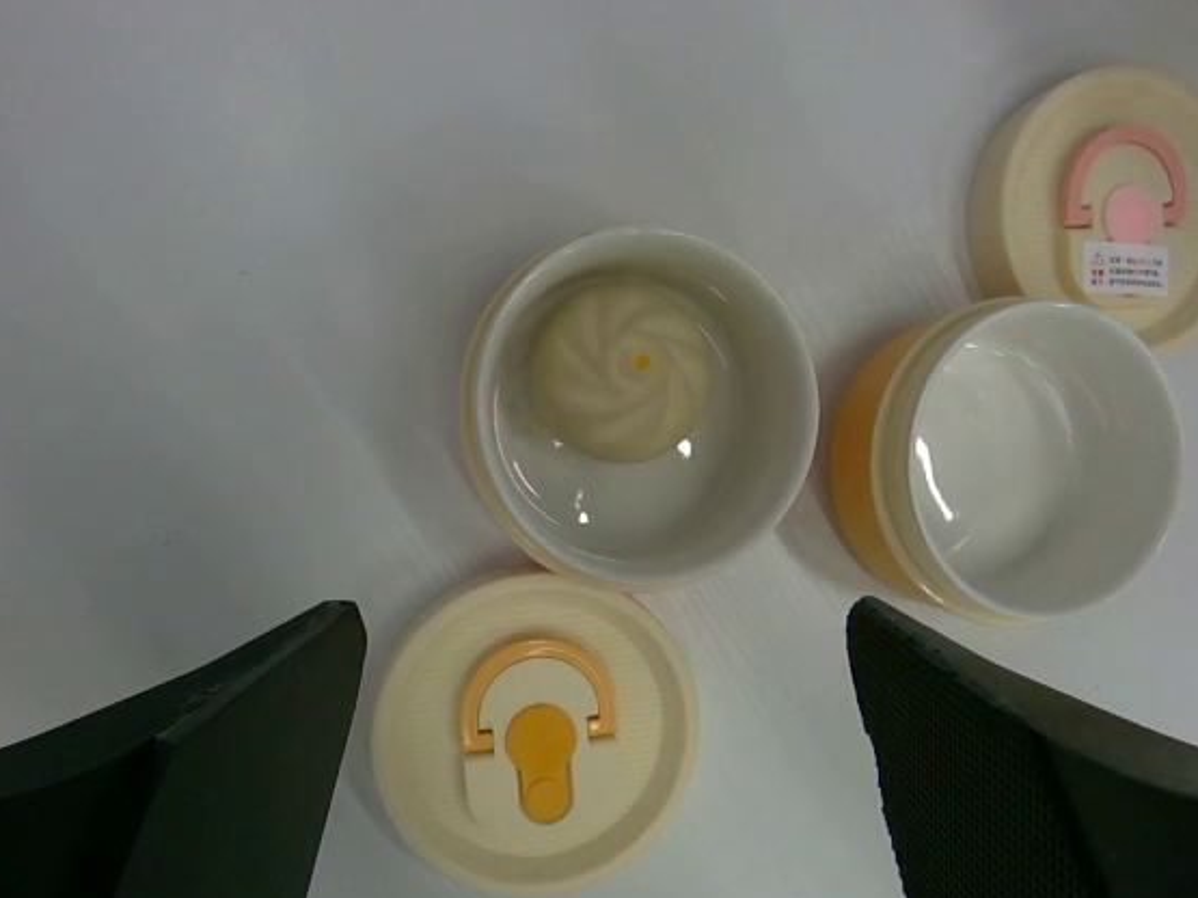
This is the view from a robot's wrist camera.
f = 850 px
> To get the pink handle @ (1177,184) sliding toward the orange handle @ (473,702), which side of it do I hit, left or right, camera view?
right
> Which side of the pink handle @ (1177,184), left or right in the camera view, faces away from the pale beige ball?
right
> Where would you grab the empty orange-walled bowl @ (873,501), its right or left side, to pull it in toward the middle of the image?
left
